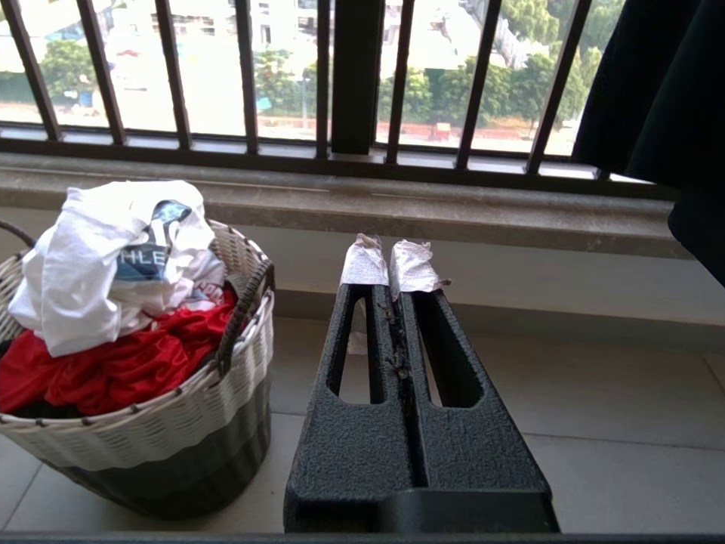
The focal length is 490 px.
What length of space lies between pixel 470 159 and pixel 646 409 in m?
0.551

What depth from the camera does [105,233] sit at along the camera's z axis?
472 millimetres

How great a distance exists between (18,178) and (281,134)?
1.651ft

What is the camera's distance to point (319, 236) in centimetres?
91.7

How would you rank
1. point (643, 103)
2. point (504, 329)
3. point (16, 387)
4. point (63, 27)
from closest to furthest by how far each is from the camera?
point (643, 103) < point (16, 387) < point (63, 27) < point (504, 329)

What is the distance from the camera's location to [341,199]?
2.960ft

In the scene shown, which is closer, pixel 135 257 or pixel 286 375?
pixel 135 257

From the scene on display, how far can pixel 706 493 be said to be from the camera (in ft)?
2.580

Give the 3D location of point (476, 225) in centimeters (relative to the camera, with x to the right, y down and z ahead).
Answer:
(20.0, -8.1, 87.0)

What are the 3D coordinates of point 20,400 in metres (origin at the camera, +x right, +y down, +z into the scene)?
(-0.371, 0.139, 0.515)

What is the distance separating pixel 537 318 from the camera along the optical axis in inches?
39.19

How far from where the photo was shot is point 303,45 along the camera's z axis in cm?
83.8

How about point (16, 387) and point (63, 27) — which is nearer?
point (16, 387)

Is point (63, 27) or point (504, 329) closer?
point (63, 27)

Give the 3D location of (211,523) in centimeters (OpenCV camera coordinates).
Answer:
(-22.4, 37.2, 71.2)

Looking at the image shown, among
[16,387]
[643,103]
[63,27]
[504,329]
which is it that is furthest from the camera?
[504,329]

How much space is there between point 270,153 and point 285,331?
35.5 cm

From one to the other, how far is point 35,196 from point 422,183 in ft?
2.354

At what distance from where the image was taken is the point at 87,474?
0.536m

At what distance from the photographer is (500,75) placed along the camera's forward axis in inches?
32.67

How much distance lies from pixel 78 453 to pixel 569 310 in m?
0.878

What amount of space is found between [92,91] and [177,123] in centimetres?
18.7

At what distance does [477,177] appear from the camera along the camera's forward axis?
2.970 feet
